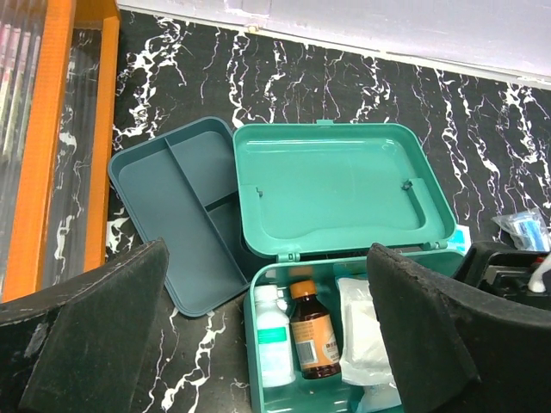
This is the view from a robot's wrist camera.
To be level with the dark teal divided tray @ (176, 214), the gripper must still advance 0.176 m.
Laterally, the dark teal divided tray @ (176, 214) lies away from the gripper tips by 0.112 m left.
